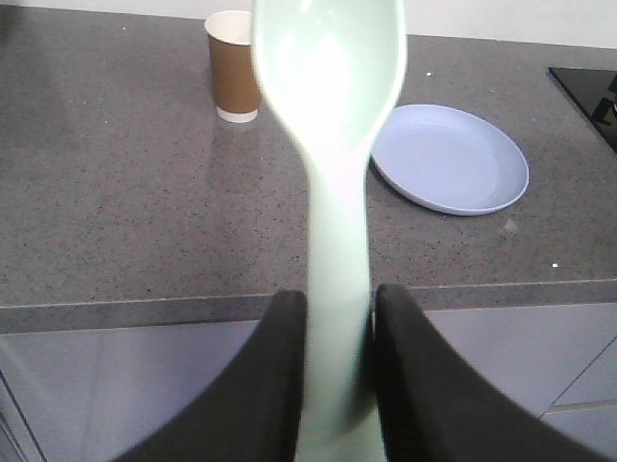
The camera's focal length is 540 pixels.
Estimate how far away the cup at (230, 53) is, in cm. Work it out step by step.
Real size ~ 14.7 cm
Opposite edges: (226, 10), (238, 122)
Size in the image = sqrt((238 - 226)**2 + (122 - 10)**2) = 113 px
Distance from the camera = focal length * real size / size in the image = 540 * 14.7 / 113 = 70.2 cm
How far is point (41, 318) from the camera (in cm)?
52.8
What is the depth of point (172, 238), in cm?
52.9
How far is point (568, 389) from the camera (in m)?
0.734
